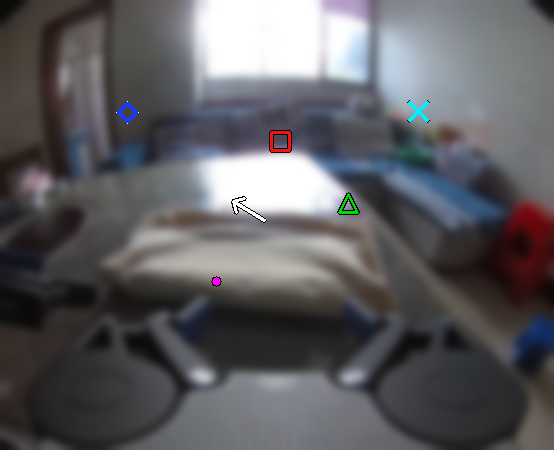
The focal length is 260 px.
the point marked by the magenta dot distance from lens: 0.7ft
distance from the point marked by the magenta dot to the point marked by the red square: 6.3ft
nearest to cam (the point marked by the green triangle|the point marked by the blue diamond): the point marked by the green triangle
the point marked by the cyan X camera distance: 6.8ft
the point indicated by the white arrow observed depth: 1.3ft
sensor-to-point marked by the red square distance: 6.3ft
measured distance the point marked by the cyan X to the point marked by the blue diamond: 9.0ft
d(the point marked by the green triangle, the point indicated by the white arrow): 0.6ft
